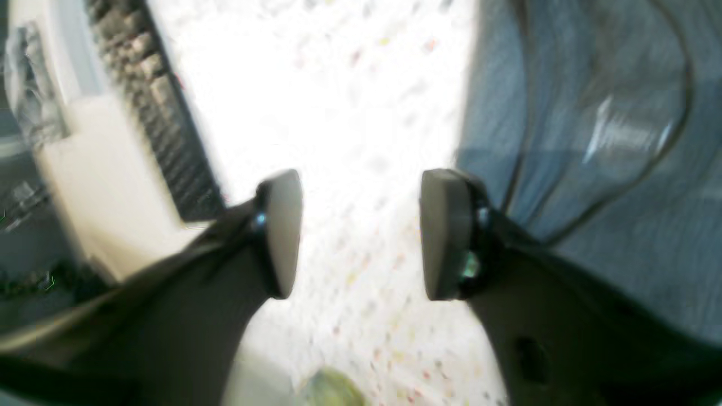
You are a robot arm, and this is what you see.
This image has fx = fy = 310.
Prompt: distance camera pixel (206, 211)
Response: roughly 17.3 inches

Prompt: Along the viewing direction, how far away is pixel (672, 198)?
Response: roughly 6.2 inches

Prompt: Tell me the distance from the viewpoint to pixel (720, 78).
Response: roughly 5.2 inches

Prompt: I need to know: is pixel (271, 52) nearer the camera than pixel (511, 91) is?
Response: no

Prompt: Pixel (251, 85) — depth?
Response: roughly 11.9 inches

Prompt: Report the point-to-point distance between pixel (720, 78) and pixel (206, 211).
Response: roughly 19.6 inches

Prompt: What's the distance to pixel (331, 21) from the camera position?
Response: roughly 9.0 inches

Prompt: How far is pixel (331, 21) from pixel (271, 52)?
Response: roughly 2.9 inches

